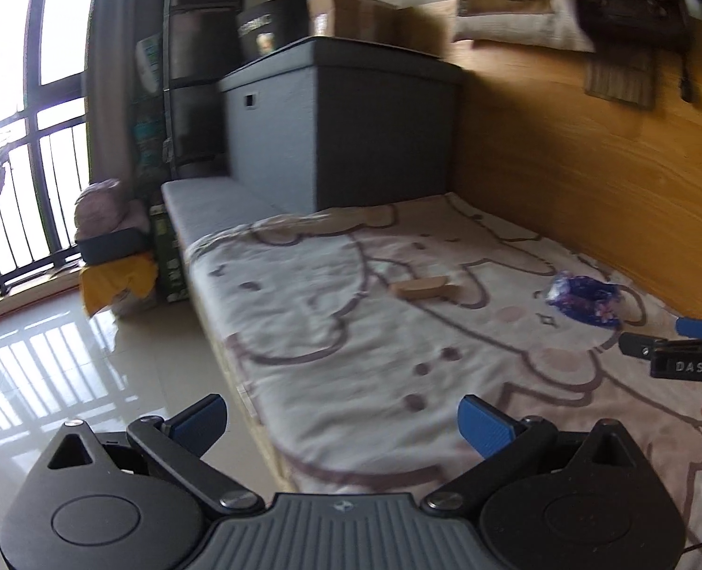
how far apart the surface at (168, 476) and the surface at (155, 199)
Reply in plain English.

Taking depth into account, the surface at (168, 476) and the surface at (155, 199) are 60.7 inches apart.

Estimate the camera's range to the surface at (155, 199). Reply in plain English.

In camera coordinates, the surface at (155, 199) has a depth of 51.8 inches.

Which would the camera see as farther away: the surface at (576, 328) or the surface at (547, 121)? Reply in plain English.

When the surface at (576, 328) and the surface at (547, 121) are compared by camera distance, the farther is the surface at (547, 121).

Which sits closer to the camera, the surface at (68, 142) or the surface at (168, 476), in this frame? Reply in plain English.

Between the surface at (68, 142) and the surface at (168, 476), the one closer to the camera is the surface at (168, 476).

